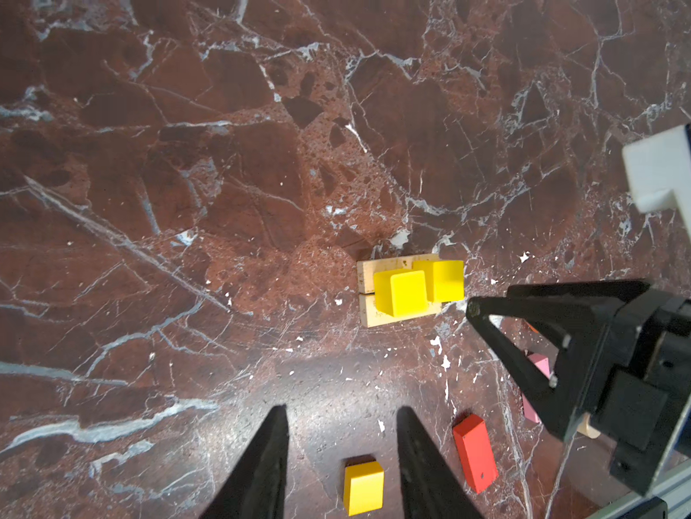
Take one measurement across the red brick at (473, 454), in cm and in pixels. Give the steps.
Actual span ≈ 3.4 cm
Endpoints: (460, 458), (492, 449)
Span in pixels = √((492 − 460)² + (458 − 449)²) = 33 px
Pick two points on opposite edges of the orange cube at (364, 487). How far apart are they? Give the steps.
Actual span ≈ 3.4 cm
Endpoints: (343, 487), (383, 487)
Span in pixels = 383 − 343 = 40 px
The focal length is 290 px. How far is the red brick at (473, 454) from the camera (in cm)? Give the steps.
Depth = focal length × actual span ÷ span in pixels = 290 × 3.4 ÷ 33 = 29.9 cm
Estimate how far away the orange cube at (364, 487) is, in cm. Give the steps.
Depth = focal length × actual span ÷ span in pixels = 290 × 3.4 ÷ 40 = 24.6 cm
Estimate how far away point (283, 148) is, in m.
0.23
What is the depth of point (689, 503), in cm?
43.7
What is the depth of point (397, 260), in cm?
25.1
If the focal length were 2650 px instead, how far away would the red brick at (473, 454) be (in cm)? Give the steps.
Depth = focal length × actual span ÷ span in pixels = 2650 × 3.4 ÷ 33 = 273.0 cm
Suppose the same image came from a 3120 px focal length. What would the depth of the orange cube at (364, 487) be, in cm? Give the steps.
Depth = focal length × actual span ÷ span in pixels = 3120 × 3.4 ÷ 40 = 265.2 cm
